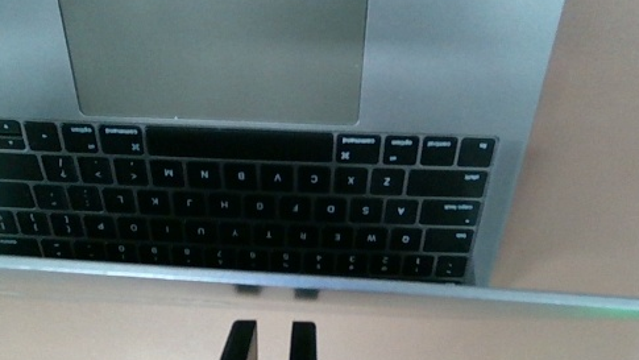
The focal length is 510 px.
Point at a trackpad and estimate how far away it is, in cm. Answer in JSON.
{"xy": [215, 21], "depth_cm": 22.6}
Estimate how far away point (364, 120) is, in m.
0.246
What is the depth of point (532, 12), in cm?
21.9
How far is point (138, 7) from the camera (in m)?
0.224
